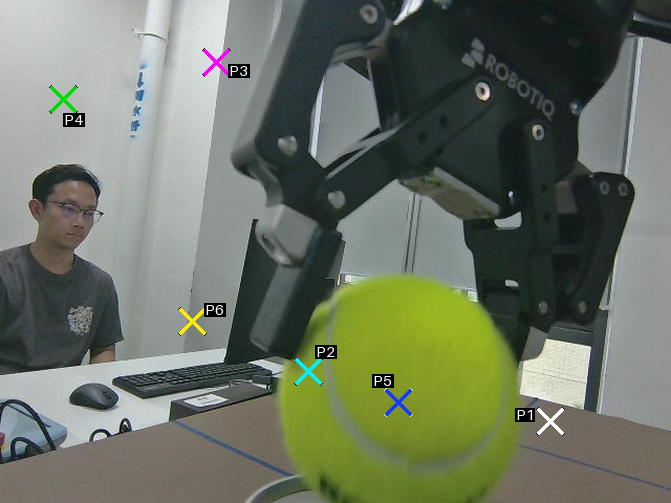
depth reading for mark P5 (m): 0.12
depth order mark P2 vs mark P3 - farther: mark P3
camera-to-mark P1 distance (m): 1.01
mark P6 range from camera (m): 2.35
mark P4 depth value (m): 2.33
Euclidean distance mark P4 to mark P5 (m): 2.69
